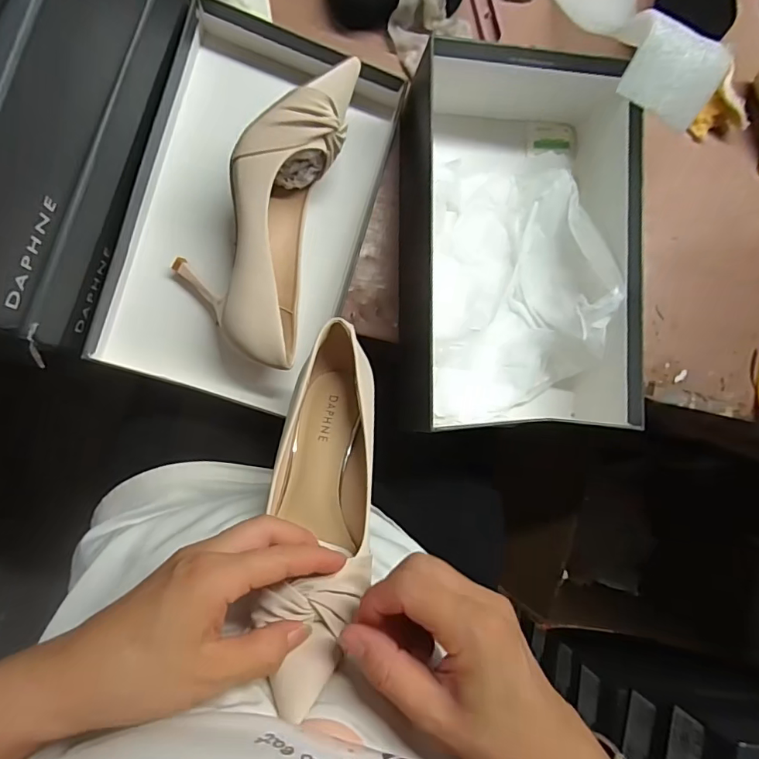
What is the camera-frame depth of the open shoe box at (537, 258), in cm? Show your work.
Edge pixels: (513, 45), (518, 423)
True size across the view ≈ 33.8 cm
Size in pixels = sqrt((518 - 513)^2 + (423 - 45)^2) = 378 px
Focal length ≈ 490 px
Distance from the camera = focal length * true size / size in pixels = 490 * 33.8 / 378 = 43.8 cm
